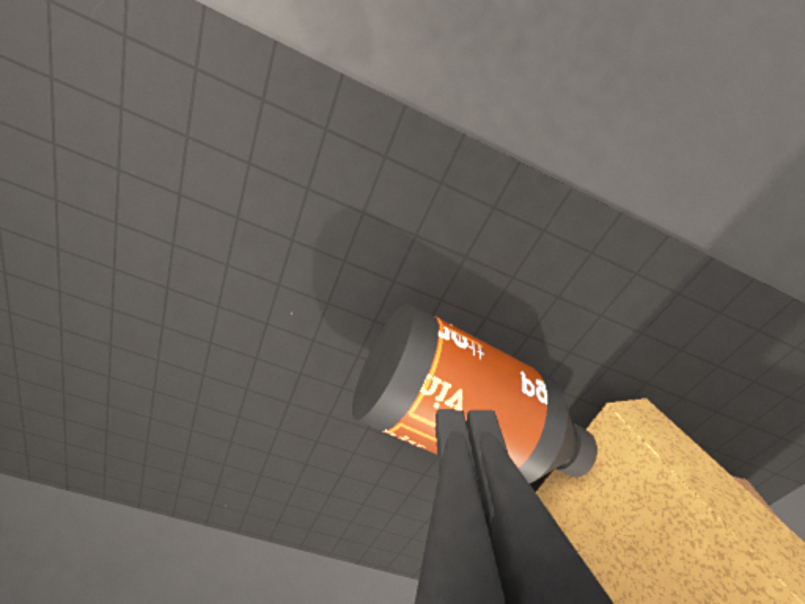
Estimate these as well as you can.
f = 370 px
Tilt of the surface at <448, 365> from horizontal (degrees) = 56°
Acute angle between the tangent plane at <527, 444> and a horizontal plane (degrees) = 24°
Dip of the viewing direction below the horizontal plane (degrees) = 60°
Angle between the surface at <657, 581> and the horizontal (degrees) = 67°
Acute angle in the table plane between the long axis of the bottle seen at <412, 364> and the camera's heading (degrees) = 63°
